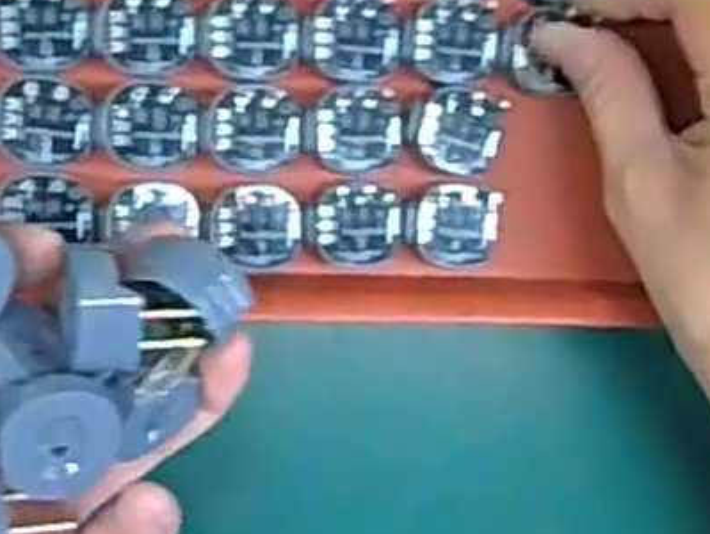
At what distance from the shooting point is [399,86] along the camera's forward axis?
1.206 feet

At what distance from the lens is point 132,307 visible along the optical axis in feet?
0.85

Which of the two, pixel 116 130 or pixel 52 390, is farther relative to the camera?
pixel 116 130

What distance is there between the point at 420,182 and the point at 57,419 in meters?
0.15

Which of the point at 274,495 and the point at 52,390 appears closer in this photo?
the point at 52,390

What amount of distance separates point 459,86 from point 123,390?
0.15m

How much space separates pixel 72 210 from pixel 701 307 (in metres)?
0.17

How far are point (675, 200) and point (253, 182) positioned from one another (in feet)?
0.38

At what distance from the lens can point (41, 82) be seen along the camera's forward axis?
344 mm

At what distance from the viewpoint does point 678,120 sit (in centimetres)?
34.8

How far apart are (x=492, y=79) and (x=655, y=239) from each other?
0.07 meters

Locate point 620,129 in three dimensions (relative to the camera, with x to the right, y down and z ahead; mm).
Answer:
(73, -38, 354)

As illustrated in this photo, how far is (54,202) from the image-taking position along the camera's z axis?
13.65 inches

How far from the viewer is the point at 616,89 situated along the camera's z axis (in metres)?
0.35

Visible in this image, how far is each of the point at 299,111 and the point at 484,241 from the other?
0.222 ft

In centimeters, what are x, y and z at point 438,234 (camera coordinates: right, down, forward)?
(2.5, -1.0, 37.4)

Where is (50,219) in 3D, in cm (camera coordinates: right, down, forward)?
(-8.5, -1.3, 34.7)

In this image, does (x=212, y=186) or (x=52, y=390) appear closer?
(x=52, y=390)

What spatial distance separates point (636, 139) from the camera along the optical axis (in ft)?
1.15

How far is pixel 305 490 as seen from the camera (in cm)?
38.3

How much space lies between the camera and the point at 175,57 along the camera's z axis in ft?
1.16
